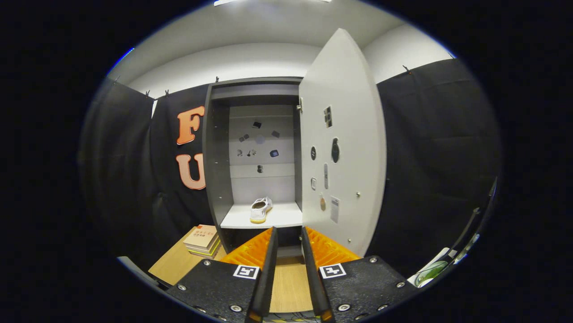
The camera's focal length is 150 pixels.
[request] i need the depth for the shoe cabinet door @ (342,148)
No need to be exact.
[reply] Approx. 10 inches.
[request] What's the z-distance of the shelf @ (282,217) from the camera? No need to be exact.
[reply] Approx. 23 inches.
[request] How far does the spot at pixel (322,176) lie from the point of view of this shot? No need to be exact.
[reply] Approx. 14 inches.
[request] Which has the larger distance to the camera, the spot at pixel (233,162) or the spot at pixel (256,225)?
[reply] The spot at pixel (233,162).
[request] In this picture, how far from the camera is the spot at pixel (304,215)? No need to be exact.
[reply] Approx. 20 inches.
[request] For this image, is the spot at pixel (243,131) less than 20 inches away from the camera? True or false?
[reply] False.
